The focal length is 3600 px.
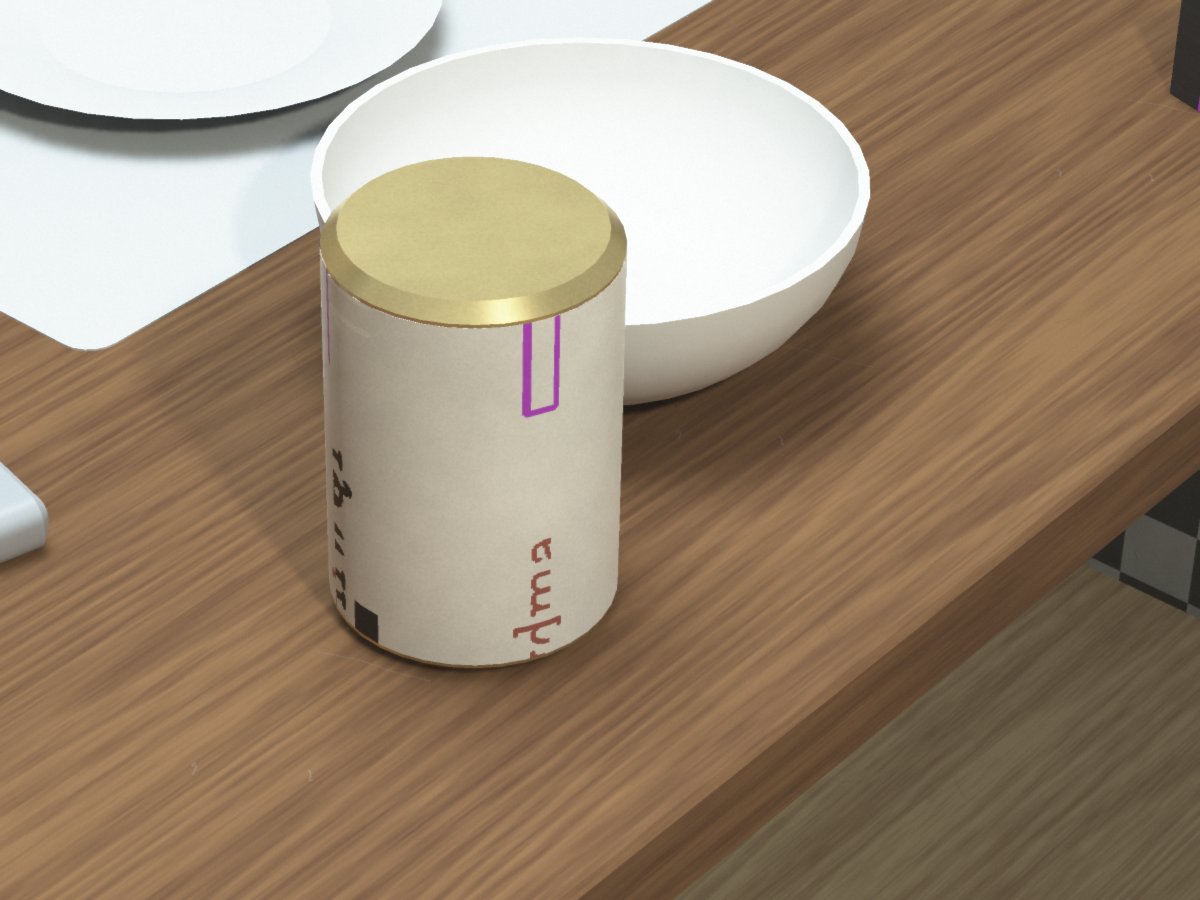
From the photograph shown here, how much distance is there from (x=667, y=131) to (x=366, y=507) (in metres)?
0.226

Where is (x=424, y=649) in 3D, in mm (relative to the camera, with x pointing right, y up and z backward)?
(-44, -50, -893)

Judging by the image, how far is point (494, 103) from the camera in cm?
105.8

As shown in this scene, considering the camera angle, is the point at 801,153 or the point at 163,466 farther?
the point at 801,153

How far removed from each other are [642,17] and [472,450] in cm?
35.6

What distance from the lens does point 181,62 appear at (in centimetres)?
114.0

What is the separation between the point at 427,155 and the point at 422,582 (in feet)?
0.673

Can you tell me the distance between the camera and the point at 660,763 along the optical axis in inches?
34.33

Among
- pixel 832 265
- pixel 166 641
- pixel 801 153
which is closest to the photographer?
pixel 166 641

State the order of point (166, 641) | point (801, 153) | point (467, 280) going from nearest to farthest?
point (467, 280)
point (166, 641)
point (801, 153)

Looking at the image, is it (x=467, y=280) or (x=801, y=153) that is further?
(x=801, y=153)

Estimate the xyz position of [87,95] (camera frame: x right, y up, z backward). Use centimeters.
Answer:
(-15.7, 10.9, -110.5)

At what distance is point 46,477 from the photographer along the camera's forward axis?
963mm

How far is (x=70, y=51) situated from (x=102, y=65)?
14mm

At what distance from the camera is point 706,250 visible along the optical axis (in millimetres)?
1048

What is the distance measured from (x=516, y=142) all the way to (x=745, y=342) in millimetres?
139

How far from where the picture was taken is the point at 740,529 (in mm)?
951

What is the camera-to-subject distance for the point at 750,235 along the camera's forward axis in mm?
1043

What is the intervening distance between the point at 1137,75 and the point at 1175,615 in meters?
1.277

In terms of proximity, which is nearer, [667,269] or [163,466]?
[163,466]

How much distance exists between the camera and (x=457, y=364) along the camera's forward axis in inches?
33.14

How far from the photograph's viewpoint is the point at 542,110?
106.3cm

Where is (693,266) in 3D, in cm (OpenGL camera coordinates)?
(2.7, 5.3, -104.6)
